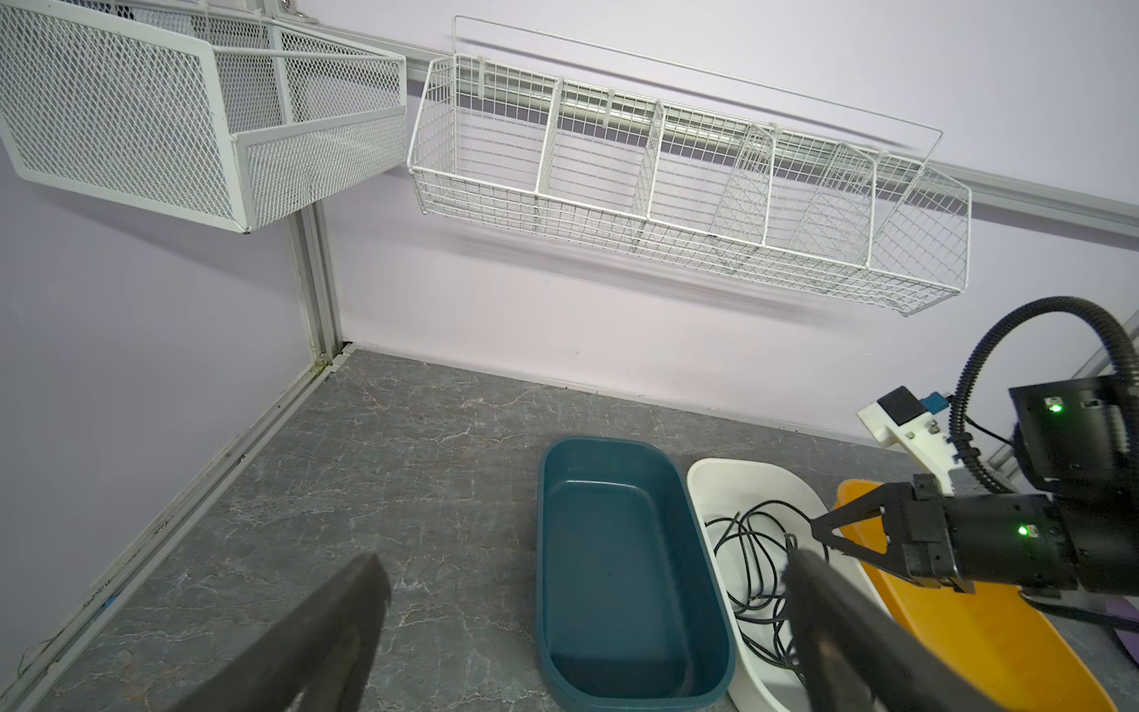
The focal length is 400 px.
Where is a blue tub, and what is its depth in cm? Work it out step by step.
Location: (635, 626)
Opposite edges: (537, 575), (712, 572)
Size in the image = √((712 − 537)² + (575 − 572)²) = 175 px
Real size ≈ 16.9 cm
Depth = focal length × real size / size in the image = 400 × 16.9 / 175 = 38.6 cm
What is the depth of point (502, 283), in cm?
60.9
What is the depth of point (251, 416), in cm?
52.8
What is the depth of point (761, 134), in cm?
46.2
